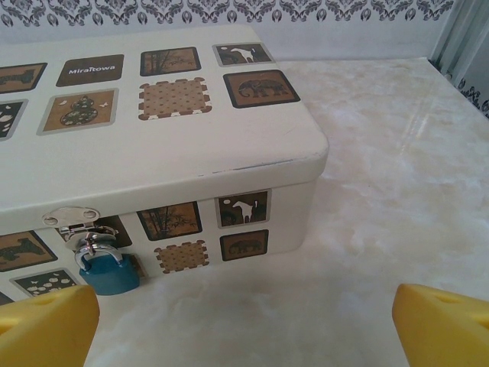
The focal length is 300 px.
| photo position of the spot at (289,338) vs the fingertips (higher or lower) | lower |
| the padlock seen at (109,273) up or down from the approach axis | down |
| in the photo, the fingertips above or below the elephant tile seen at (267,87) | below |
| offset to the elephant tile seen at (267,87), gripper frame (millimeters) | right 14; up 48; forward 118 |
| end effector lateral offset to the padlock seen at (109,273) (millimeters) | left 71 |
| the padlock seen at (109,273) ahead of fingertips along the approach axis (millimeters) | 52 |
